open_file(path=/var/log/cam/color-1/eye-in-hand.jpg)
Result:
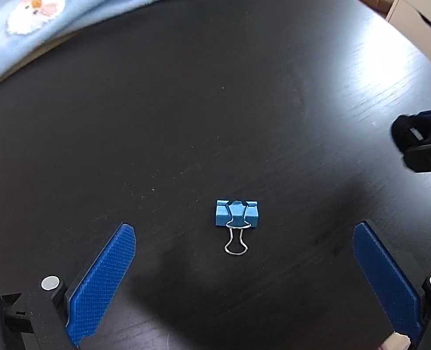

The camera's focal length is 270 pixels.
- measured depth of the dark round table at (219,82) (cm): 21.3
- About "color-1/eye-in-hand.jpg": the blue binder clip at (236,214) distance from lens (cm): 15.9
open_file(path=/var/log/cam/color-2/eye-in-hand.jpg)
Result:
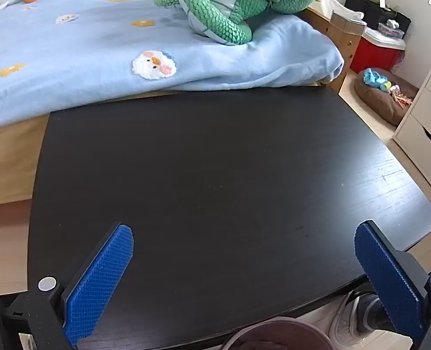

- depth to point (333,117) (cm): 47.7
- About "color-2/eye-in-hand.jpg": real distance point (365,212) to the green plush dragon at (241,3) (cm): 49.3
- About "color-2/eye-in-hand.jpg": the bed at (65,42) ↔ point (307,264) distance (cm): 69.0
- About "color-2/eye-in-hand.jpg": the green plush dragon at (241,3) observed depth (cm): 50.7
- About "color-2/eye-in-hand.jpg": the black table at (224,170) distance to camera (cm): 37.0
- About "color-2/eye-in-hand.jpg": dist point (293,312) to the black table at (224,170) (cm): 20.5
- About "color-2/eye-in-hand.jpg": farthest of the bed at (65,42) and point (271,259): bed at (65,42)
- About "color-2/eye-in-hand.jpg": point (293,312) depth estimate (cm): 25.5
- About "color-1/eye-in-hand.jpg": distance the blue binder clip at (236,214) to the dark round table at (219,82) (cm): 11.3
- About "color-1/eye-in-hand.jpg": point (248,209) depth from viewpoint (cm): 16.4
